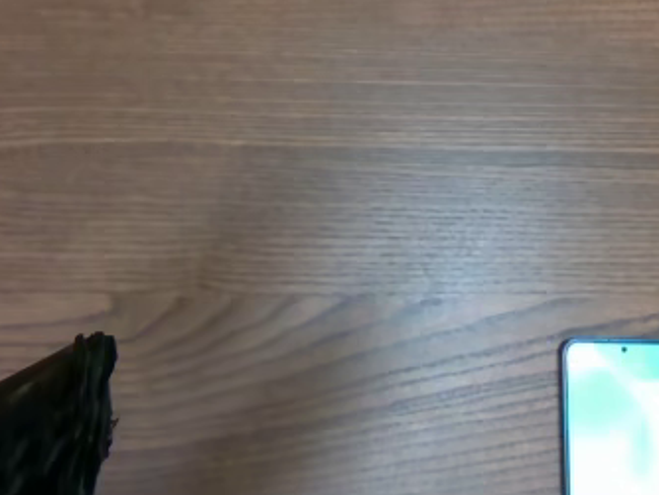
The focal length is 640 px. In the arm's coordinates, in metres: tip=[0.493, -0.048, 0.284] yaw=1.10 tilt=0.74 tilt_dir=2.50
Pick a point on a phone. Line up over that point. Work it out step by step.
Phone: pixel (624, 379)
Where the gripper would land: (341, 345)
Gap right in the image ≈ 0.167 m
Gap up in the image ≈ -0.018 m
Image right, in the arm's axes = (cos(yaw), sin(yaw)) = (cos(1.10), sin(1.10)) = (0.454, 0.891)
Image up, in the arm's axes = (-sin(yaw), cos(yaw)) = (-0.891, 0.454)
Move = gap right · image right + gap up · image up = 0.167 · (0.454, 0.891) + (-0.018) · (-0.891, 0.454) = (0.092, 0.141) m
New position = tip + move = (0.493, -0.048) + (0.092, 0.141) = (0.585, 0.093) m
Length of the move = √(0.092² + 0.141²) = 0.168 m
Lined up already (within 0.02 m)? 0.168 ≥ 0.02, so no
